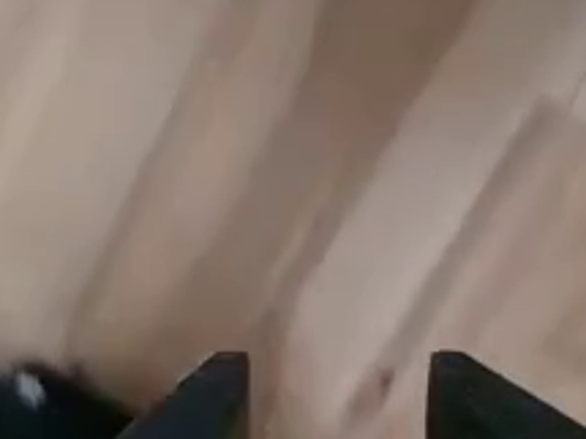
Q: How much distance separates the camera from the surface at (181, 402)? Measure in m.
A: 0.089 m
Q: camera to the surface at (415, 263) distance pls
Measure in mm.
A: 292 mm
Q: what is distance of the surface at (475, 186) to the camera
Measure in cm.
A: 28.5 cm
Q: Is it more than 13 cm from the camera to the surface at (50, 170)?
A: yes
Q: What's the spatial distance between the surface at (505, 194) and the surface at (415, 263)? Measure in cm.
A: 3.6 cm
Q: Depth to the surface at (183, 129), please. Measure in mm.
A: 291 mm
